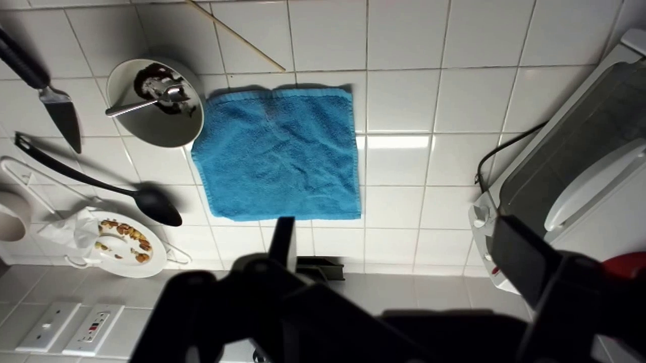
pixel (554, 113) further from lens than pixel (125, 343) -> No.
I want to know how far pixel (85, 124) is from the camera. Measure in centimetres. A rough figure will do. Write numbers in words. -> Sixty-seven centimetres.
Is pixel (66, 312) nearer to the camera than pixel (171, 107), or the other way round? -> Pixel (171, 107).
Depth reading at the table at (398, 100) in centimetres? A rough figure will do. Write numbers in words. -> Sixty centimetres.
Camera-to-pixel (426, 85) range in centimetres? A rough figure will do. Write numbers in words. -> Fifty-eight centimetres.
How far is pixel (119, 58) from where the picture was taken in centimetres? A rough figure will do. Write numbers in words. -> Fifty-nine centimetres.
